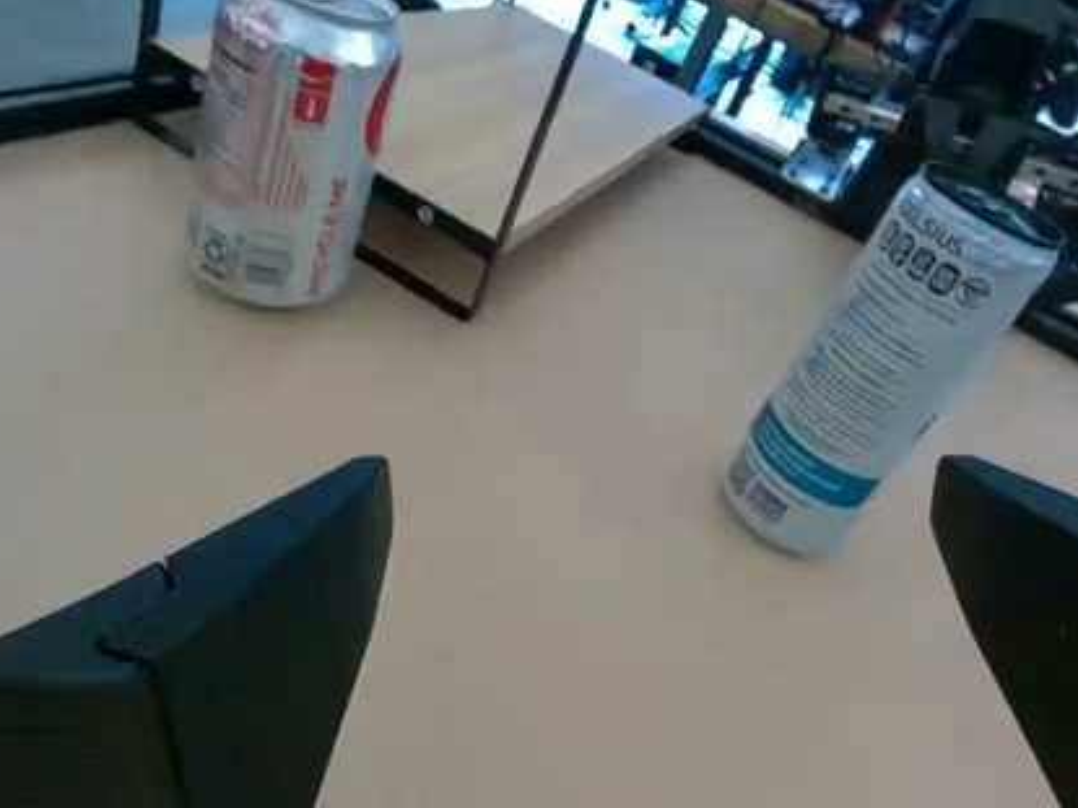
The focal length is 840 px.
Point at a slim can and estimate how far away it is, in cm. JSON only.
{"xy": [879, 354], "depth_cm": 31.9}
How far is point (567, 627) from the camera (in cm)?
30.2
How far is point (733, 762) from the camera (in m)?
0.281
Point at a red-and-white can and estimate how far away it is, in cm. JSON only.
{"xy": [292, 133], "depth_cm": 31.8}
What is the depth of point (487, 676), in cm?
27.5
